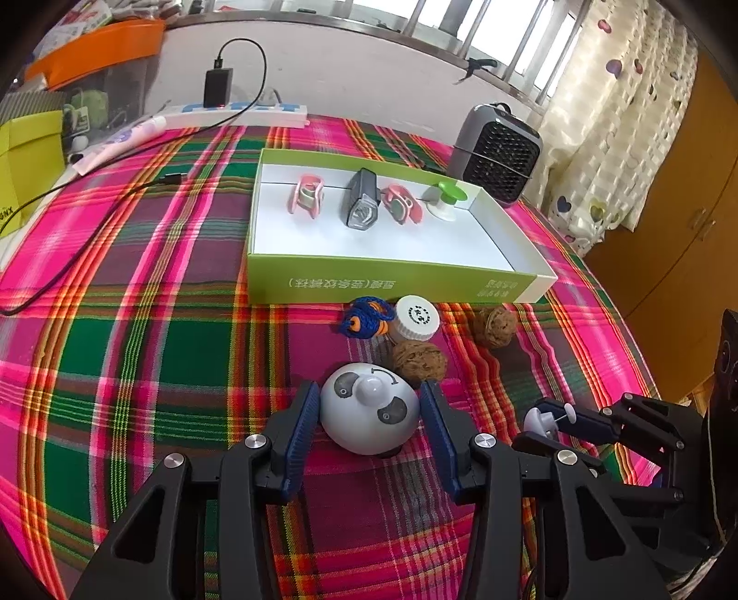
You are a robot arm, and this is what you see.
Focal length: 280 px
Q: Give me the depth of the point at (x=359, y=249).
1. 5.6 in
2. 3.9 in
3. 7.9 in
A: 3
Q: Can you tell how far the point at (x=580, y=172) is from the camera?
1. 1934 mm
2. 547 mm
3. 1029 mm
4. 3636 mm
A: 2
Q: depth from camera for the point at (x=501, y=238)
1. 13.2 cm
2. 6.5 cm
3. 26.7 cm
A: 3
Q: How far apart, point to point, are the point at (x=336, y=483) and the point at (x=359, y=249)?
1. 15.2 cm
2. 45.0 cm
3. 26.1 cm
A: 1
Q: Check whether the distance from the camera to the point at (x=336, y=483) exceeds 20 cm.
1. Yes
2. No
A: 2
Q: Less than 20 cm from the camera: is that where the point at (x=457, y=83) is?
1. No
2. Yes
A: 1
